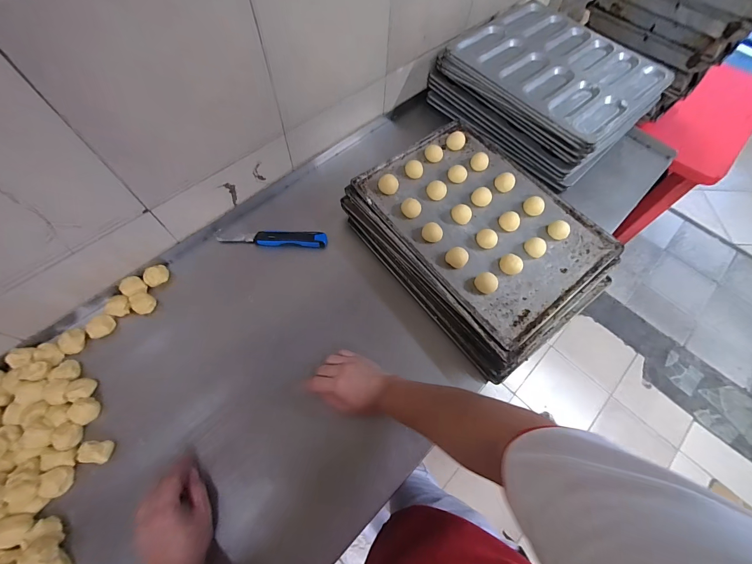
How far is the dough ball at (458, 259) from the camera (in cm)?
59.2
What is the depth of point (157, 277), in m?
0.61
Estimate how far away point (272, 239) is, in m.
0.67
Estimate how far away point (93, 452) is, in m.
0.49
